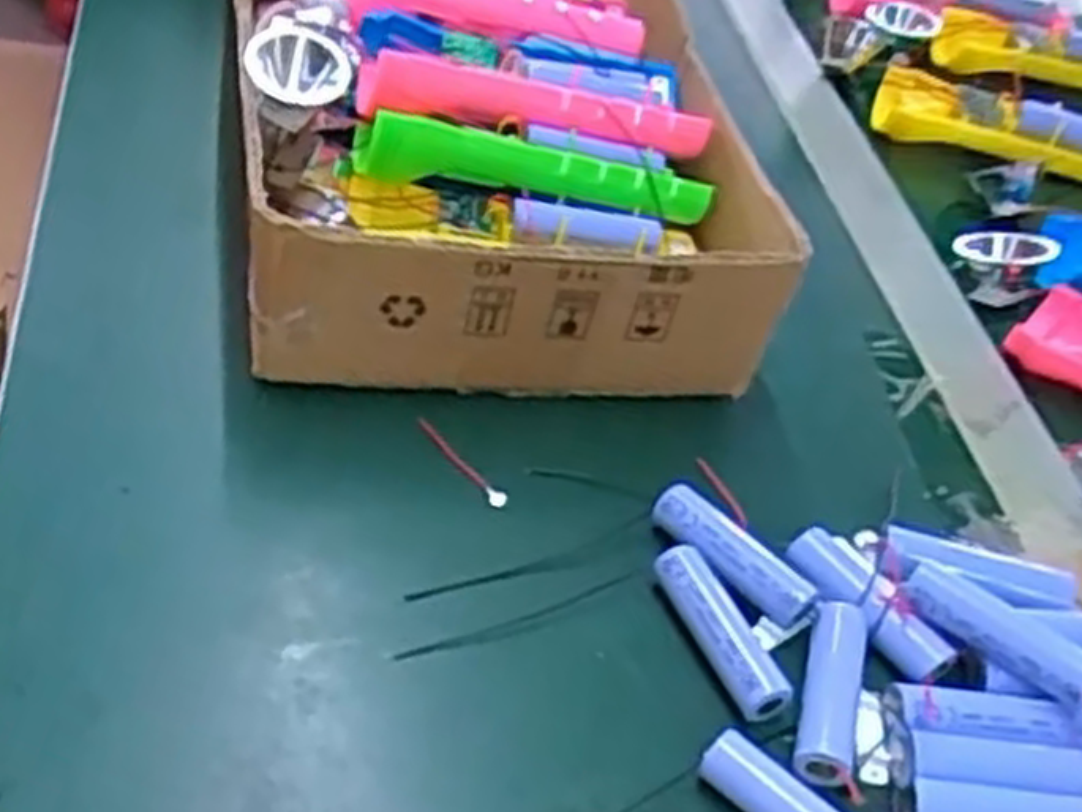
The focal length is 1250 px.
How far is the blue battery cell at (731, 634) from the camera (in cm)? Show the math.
Opposite edges: (665, 550), (776, 716)
True span ≈ 6.9 cm
Apparent span = sqrt((776 - 665)^2 + (716 - 550)^2) = 200 px
Distance from the camera = focal length * true span / apparent span = 1250 * 6.9 / 200 = 43.1 cm
